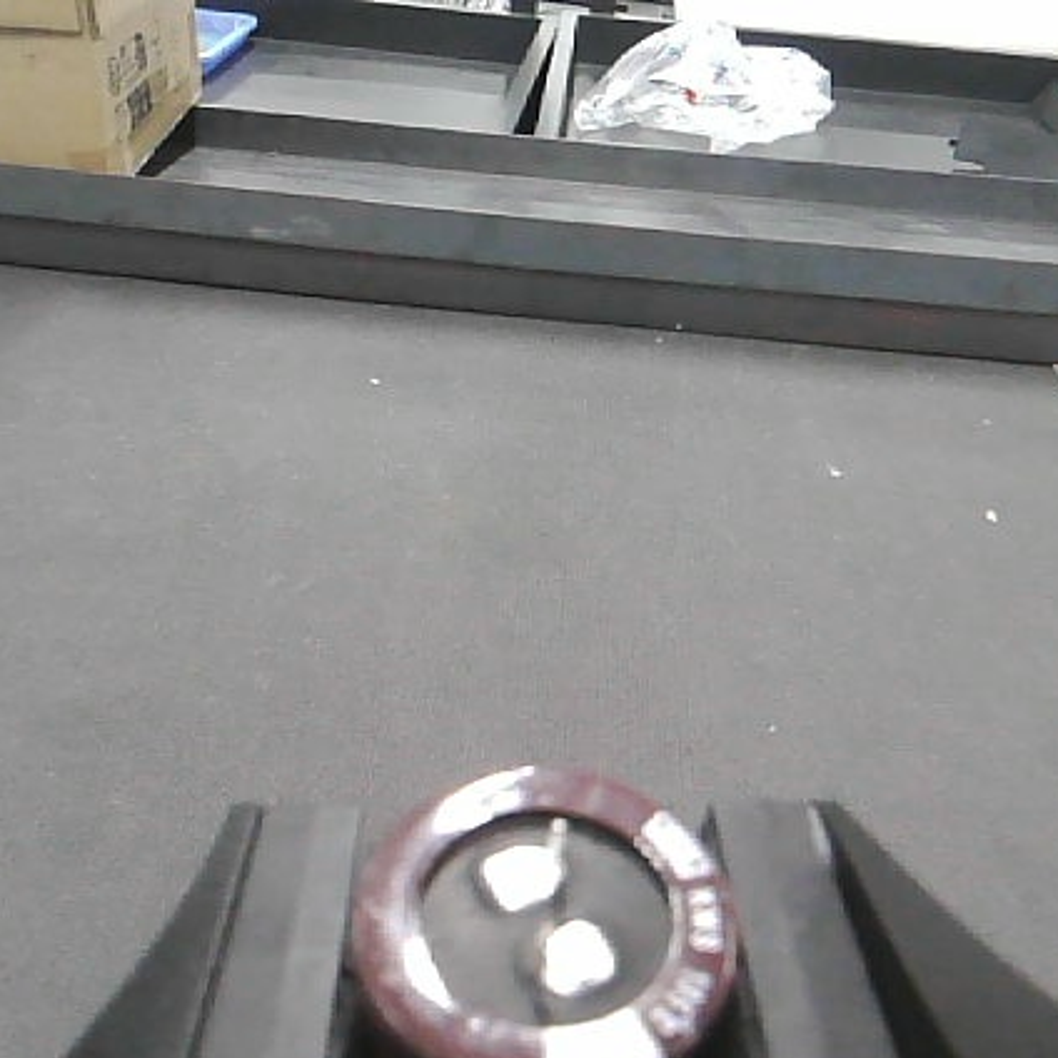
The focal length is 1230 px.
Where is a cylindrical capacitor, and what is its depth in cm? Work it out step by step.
Location: (542, 924)
Endpoints: (360, 981), (732, 981)
Span in the image = 732 - 360 = 372 px
Actual span ~ 2.6 cm
Distance from the camera = focal length * actual span / span in the image = 1230 * 2.6 / 372 = 8.6 cm
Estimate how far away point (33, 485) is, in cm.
72.2
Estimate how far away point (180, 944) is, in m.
0.09
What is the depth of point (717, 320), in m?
0.92
